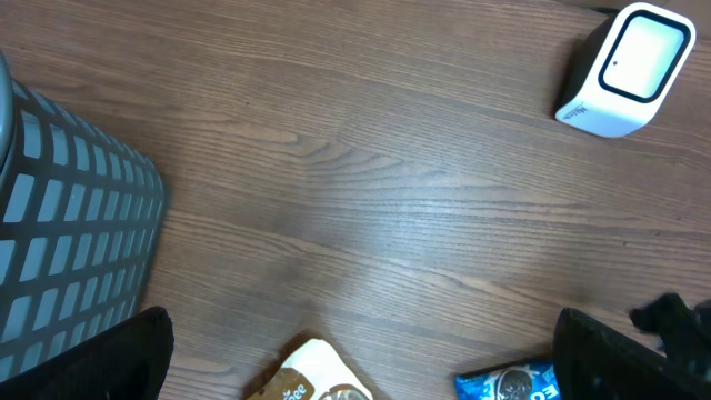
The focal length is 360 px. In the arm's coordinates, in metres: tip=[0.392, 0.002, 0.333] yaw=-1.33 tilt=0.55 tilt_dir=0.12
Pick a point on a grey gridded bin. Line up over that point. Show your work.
Grey gridded bin: at (82, 190)
Spot straight below the gripper: (335, 253)
Offset right in the picture ≈ -0.172 m
Offset up in the picture ≈ 0.051 m
Picture right, in the arm's axes = (cos(yaw), sin(yaw)) = (cos(-1.33), sin(-1.33)) = (0.238, -0.971)
Picture up, in the arm's axes = (-sin(yaw), cos(yaw)) = (0.971, 0.238)
Move = offset right * picture right + offset up * picture up = -0.172 * (0.238, -0.971) + 0.051 * (0.971, 0.238) = (0.009, 0.179) m
New position = tip + move = (0.392, 0.002) + (0.009, 0.179) = (0.401, 0.181) m
Distance to move = sqrt(0.009^2 + 0.179^2) = 0.179 m
Already lined up (within 0.02 m)? 0.179 >= 0.02, so no
